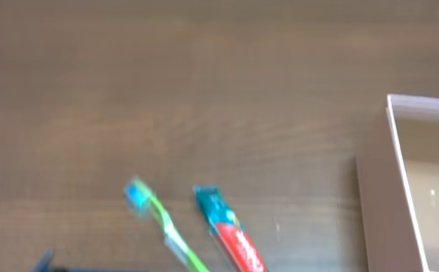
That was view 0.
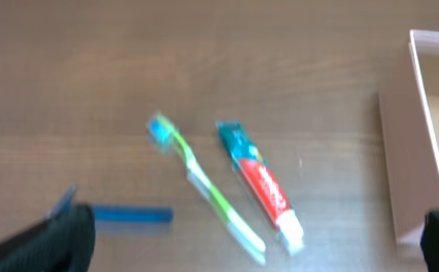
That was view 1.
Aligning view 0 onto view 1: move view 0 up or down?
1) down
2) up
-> 2
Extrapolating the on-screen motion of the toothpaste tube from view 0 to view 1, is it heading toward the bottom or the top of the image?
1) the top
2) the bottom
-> 1
